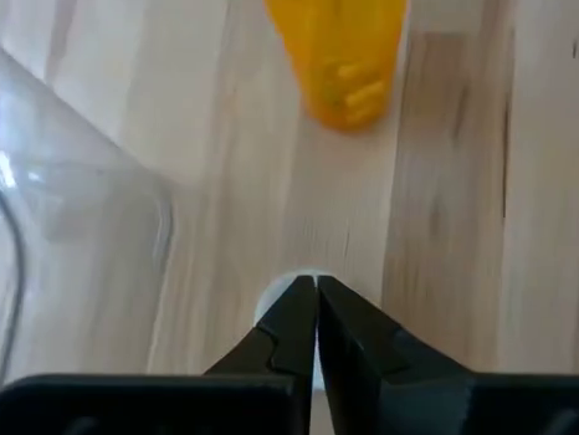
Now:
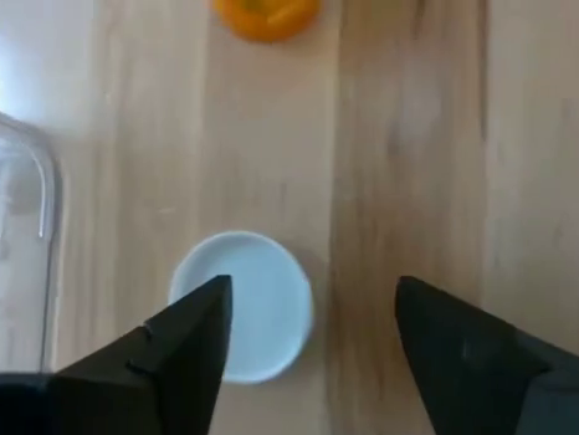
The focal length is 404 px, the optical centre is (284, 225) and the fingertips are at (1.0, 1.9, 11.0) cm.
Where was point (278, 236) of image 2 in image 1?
[342, 277]
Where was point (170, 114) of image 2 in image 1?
[264, 178]
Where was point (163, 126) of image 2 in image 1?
[257, 185]
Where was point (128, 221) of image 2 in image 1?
[223, 256]
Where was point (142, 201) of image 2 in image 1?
[235, 242]
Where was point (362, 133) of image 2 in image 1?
[411, 206]
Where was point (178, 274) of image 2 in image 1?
[261, 300]
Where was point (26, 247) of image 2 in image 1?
[137, 270]
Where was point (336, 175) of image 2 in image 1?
[389, 234]
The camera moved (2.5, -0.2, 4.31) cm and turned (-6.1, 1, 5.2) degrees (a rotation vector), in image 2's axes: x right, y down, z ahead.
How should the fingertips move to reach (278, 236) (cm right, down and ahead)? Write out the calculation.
Match in image 1: (342, 277)
Lens distortion: small
Corrected for the turn = (342, 277) rotated by (6.1, -1, -5.2) degrees = (337, 229)
Parallax in x = 337 − 278 = 59 px
Pixels from centre = 337 − 284 = 53 px
Depth = (focal length × move right − pixels from centre × move ahead) / parallax = (404 × 2.5 − 53 × 4.31) / 59 = (1010 − 228.43) / 59 = 781.57 / 59 = 13.2 cm
Right of the camera = (x − centre x) × depth / focal length = (278 − 284) × 13.2 / 404 = -0.2 cm
Down from the camera = (y − centre y) × depth / focal length = (236 − 225) × 13.2 / 404 = 0.4 cm
From the fingertips = (right, down, depth) − fingertips = (-0.2, 0.4, 13.2) − (1.0, 1.9, 11.0) = (-1.2, -1.5, 2.2) cm
If I closed now, would that point be between the fingertips? no
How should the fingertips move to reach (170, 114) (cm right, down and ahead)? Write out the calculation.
Match in image 1: (264, 178)
Lens distortion: small
Corrected for the turn = (264, 178) rotated by (6.1, -1, -5.2) degrees = (250, 136)
Parallax in x = 250 − 170 = 80 px
Pixels from centre = 250 − 284 = -34 px
Depth = (focal length × move right − pixels from centre × move ahead) / parallax = (404 × 2.5 − (-34) × 4.31) / 80 = (1010 − (-146.54)) / 80 = 1156.54 / 80 = 14.5 cm
Right of the camera = (x − centre x) × depth / focal length = (170 − 284) × 14.5 / 404 = -4.1 cm
Down from the camera = (y − centre y) × depth / focal length = (114 − 225) × 14.5 / 404 = -4.0 cm
From the fingertips = (right, down, depth) − fingertips = (-4.1, -4.0, 14.5) − (1.0, 1.9, 11.0) = (-5.1, -5.9, 3.5) cm
If I closed now, would that point be between the fingertips? no
